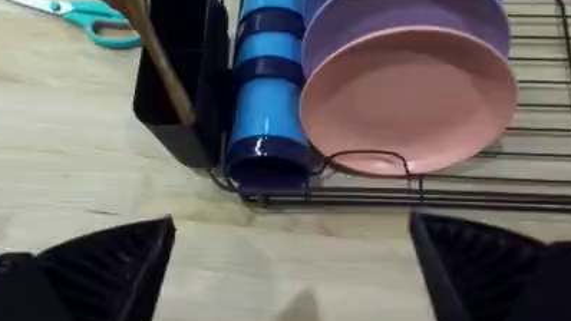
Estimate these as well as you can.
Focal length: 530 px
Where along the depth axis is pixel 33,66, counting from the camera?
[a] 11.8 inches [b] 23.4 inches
[b] 23.4 inches
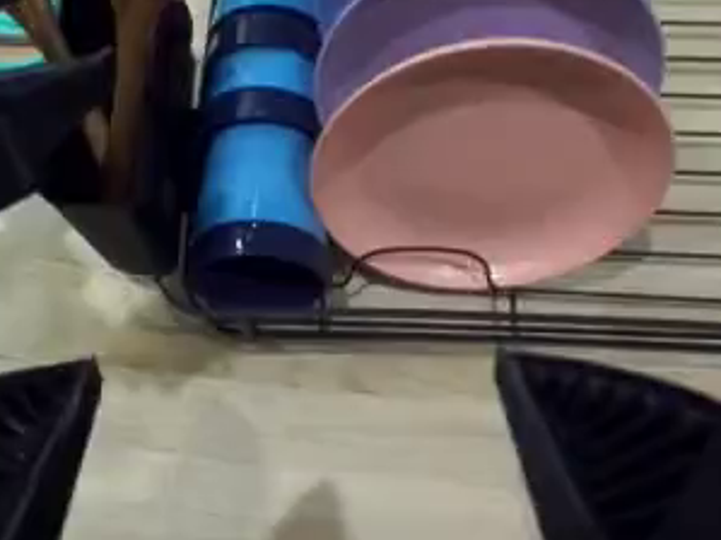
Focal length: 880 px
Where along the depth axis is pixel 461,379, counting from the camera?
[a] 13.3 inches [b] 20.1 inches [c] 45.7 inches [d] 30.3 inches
[b] 20.1 inches
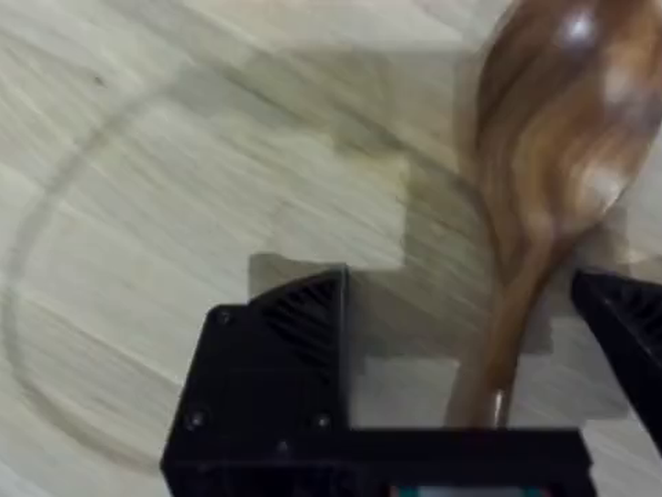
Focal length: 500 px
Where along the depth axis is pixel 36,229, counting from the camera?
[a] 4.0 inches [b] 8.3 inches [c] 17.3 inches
[b] 8.3 inches
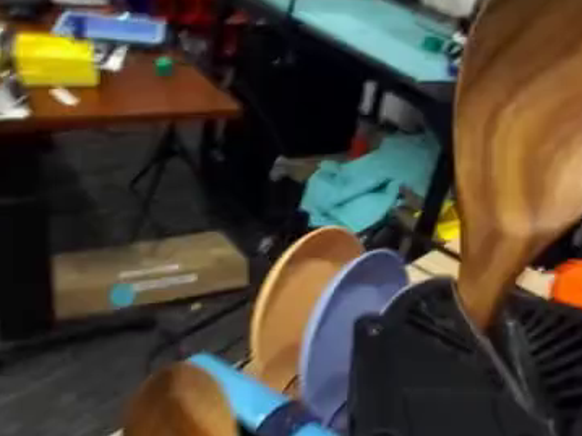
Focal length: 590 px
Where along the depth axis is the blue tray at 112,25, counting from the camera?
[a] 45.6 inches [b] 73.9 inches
[b] 73.9 inches
